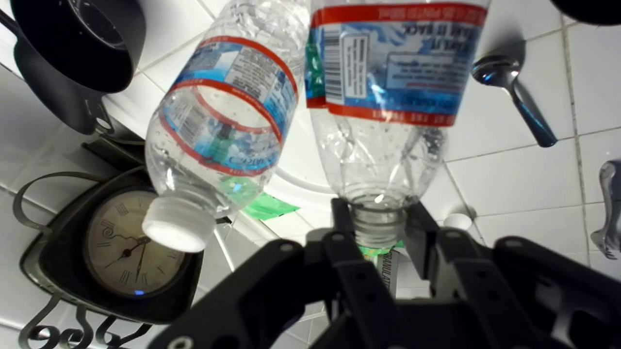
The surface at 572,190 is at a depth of 363mm.
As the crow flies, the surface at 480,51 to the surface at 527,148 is 121mm.
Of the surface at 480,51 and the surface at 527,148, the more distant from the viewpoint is the surface at 527,148.
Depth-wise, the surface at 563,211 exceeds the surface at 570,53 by 145mm.
